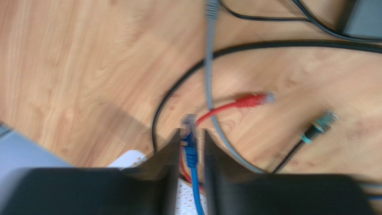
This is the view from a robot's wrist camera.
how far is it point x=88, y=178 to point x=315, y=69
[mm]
That's roughly 223 millimetres.
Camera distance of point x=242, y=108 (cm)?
Maybe 23.9 centimetres.
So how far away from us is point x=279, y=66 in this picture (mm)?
202 millimetres from the camera.
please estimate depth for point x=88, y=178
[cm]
3.2 centimetres or so.
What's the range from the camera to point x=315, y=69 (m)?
I'd estimate 0.196 metres.
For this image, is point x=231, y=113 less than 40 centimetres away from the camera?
yes
